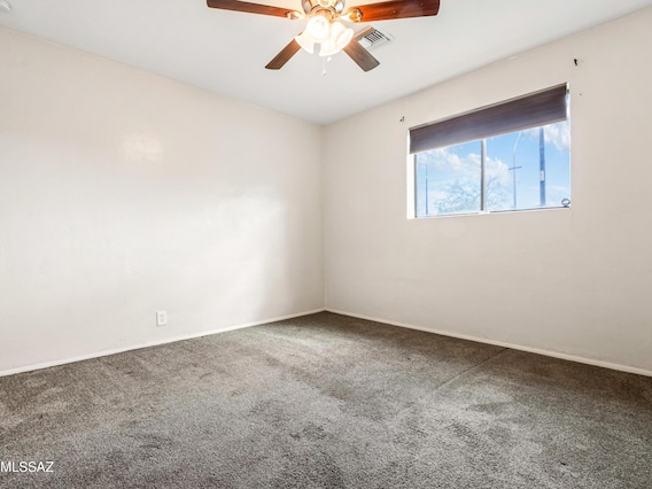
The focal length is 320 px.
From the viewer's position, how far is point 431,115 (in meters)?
3.44

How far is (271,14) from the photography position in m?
1.84

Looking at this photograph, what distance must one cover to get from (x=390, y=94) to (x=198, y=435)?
11.8ft

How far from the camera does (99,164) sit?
2775 millimetres

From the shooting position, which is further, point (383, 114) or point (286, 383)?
point (383, 114)

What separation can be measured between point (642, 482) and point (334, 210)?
3.66 meters

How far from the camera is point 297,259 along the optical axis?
14.2ft

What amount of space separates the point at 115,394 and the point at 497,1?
3649 mm

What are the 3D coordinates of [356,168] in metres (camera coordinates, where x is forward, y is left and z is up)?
(4.18, -0.40, 1.00)

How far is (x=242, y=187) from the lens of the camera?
376 cm

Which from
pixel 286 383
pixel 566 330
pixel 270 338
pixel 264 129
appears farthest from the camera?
pixel 264 129

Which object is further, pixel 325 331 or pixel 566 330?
pixel 325 331

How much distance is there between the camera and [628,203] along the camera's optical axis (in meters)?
2.36

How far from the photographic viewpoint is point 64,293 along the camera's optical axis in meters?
2.60

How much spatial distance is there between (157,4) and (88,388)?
8.70 feet

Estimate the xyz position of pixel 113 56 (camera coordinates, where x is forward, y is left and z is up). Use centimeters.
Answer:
(280, 187, 165)

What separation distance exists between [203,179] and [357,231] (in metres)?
1.96

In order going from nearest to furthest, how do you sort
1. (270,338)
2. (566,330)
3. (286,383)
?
(286,383) < (566,330) < (270,338)

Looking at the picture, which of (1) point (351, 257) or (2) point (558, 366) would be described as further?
(1) point (351, 257)

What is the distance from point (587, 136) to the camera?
252 centimetres

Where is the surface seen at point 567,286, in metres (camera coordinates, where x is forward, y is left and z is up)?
(2.61, -1.95, -0.34)

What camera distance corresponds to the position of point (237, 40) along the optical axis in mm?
2565

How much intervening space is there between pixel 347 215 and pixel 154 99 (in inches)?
98.9
